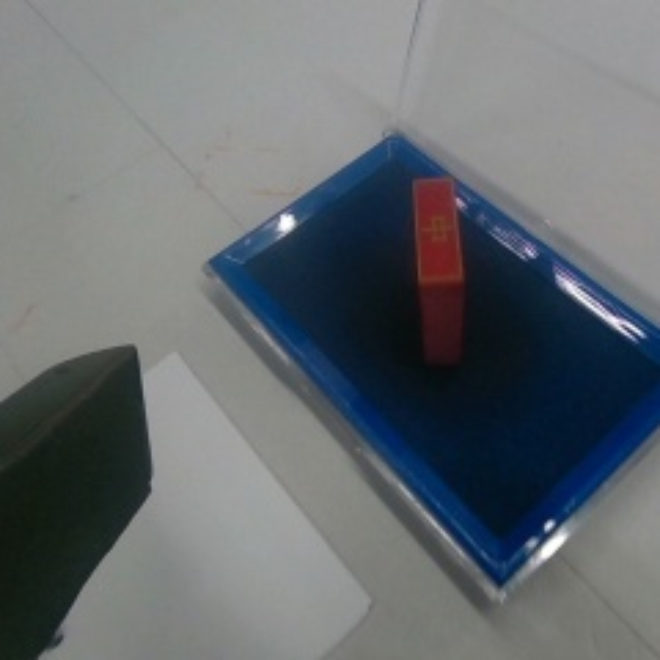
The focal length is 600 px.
[request] Facing the lens head-on, would the red stamp be off to your left or right?
[reply] left
[request] If the centre marker had to be moved to sit on the blue case at pixel [573, 413], should the marker go left or right?
[reply] right
